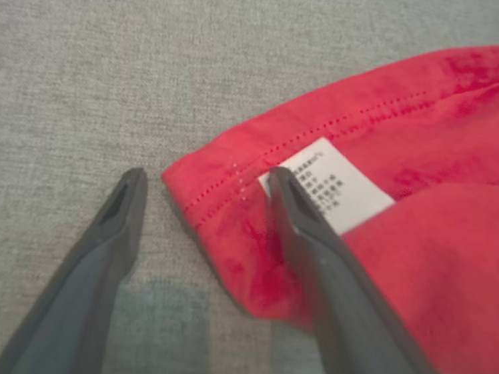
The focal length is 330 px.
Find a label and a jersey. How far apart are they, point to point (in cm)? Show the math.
Label: pixel (336, 186), depth ≈ 10.1 cm
Jersey: pixel (456, 246), depth ≈ 8.7 cm
Difference across the image ≈ 3.2 cm
Depth difference = 10.1 − 8.7 = 1.4 cm
Distance = √(difference across the image² + depth difference²) = √(3.2² + 1.4²) = 3.5 cm
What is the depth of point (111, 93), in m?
0.11
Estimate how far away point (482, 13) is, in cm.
17.4
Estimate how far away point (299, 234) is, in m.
0.08
